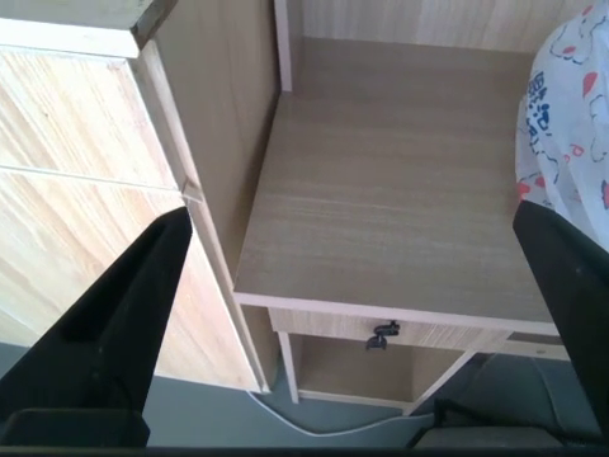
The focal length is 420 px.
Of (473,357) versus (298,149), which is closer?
(298,149)

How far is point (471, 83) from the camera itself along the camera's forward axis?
24.59 inches

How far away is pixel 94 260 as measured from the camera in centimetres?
51.3

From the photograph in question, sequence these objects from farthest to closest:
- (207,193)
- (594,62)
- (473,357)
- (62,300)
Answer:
(473,357) > (62,300) > (594,62) > (207,193)

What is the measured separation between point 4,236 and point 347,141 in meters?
0.431

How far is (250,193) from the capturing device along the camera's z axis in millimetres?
544

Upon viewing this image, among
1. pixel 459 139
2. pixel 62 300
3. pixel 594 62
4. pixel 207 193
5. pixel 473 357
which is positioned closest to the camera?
pixel 207 193

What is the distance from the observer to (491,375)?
105.4cm

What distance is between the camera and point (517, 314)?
41.5cm

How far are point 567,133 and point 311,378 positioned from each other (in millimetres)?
720

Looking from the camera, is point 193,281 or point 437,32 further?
point 437,32

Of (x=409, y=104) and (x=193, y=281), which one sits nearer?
(x=193, y=281)

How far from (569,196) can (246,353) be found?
54.1cm

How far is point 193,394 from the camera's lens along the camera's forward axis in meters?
1.033

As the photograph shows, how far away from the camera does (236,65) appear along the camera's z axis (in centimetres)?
43.5

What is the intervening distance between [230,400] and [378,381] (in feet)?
1.195

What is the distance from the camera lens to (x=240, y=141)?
0.479m

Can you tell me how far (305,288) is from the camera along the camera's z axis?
1.417ft

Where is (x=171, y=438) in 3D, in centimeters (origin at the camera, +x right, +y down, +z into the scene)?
(-31.1, 49.1, 98.1)

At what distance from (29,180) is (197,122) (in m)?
0.174

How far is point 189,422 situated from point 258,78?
2.725 feet

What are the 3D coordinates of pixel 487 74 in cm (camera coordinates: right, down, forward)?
(27.5, -23.2, 63.7)

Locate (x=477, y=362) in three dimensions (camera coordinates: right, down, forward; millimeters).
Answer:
(440, 342, 1068)
